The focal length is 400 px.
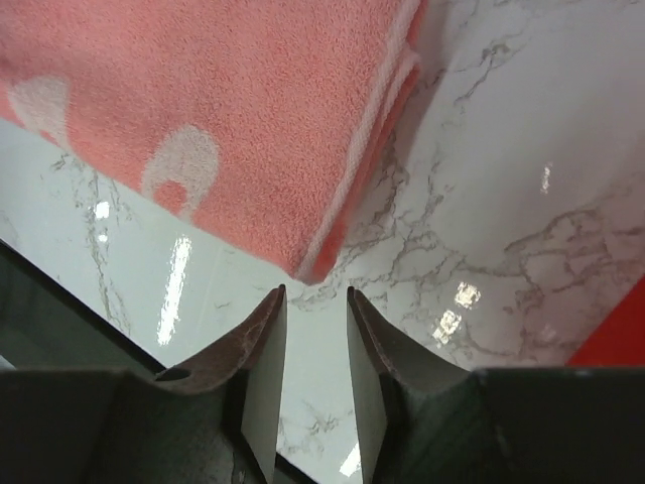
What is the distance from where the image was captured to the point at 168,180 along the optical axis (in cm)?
18.2

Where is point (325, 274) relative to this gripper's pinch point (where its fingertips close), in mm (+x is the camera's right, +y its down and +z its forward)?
(4, -8, 12)

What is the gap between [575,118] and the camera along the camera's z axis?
0.134 m

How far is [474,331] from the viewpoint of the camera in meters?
0.173

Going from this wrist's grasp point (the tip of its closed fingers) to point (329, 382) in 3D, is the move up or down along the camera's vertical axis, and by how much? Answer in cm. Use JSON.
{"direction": "down", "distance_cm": 5.6}

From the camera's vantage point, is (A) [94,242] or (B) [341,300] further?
(A) [94,242]

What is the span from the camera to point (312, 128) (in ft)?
0.491

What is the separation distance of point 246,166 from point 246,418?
0.120 meters

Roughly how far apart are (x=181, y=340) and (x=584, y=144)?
242mm

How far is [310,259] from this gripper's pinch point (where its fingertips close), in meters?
0.015

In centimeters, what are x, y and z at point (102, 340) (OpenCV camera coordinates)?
(-16.5, 7.4, 29.5)

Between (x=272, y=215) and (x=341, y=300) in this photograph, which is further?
(x=341, y=300)

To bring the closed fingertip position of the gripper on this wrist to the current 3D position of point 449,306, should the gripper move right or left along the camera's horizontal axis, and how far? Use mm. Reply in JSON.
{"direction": "right", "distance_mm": 59}

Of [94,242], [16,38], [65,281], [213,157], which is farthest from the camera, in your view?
[65,281]

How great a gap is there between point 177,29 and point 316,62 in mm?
70

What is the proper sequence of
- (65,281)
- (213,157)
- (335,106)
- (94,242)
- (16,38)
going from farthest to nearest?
(65,281) → (94,242) → (16,38) → (213,157) → (335,106)

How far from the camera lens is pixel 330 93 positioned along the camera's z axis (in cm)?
14.3

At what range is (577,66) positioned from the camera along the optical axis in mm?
130

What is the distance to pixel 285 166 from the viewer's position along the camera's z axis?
15.7cm

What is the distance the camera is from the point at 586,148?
13.6 centimetres

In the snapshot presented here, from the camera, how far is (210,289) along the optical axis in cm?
23.4

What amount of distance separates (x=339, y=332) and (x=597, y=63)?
15.3 cm

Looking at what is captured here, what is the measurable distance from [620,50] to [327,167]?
102mm

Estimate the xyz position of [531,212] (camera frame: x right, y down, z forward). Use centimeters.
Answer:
(8.0, -1.2, 14.9)

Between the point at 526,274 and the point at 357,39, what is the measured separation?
4.34 inches

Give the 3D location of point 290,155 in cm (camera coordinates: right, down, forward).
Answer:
(-1.2, -3.4, 15.6)

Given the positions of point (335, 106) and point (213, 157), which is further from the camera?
point (213, 157)
